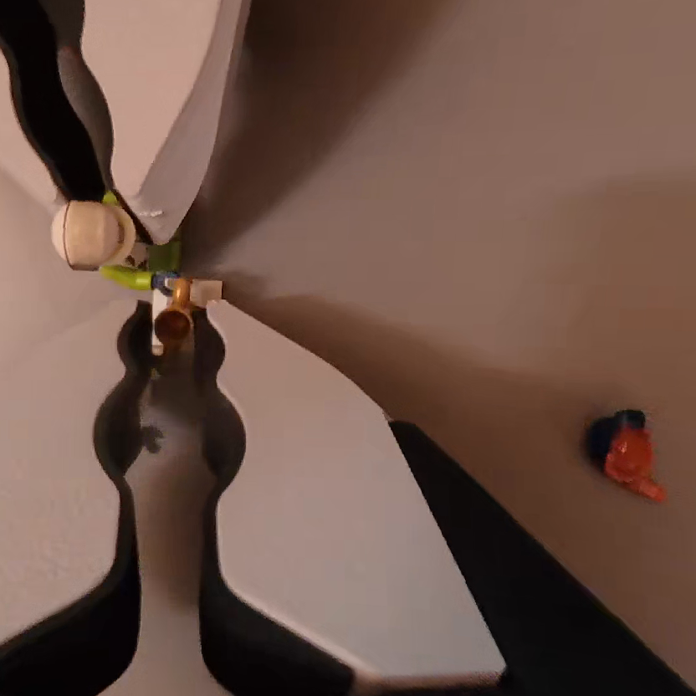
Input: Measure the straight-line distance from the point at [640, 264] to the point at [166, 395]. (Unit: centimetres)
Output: 11.3
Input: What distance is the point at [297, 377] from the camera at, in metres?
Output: 0.105
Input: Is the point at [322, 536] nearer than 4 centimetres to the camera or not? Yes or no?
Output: no
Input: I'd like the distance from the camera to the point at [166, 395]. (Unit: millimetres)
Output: 158
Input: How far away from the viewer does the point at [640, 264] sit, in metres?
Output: 0.175
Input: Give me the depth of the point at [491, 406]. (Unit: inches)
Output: 6.8
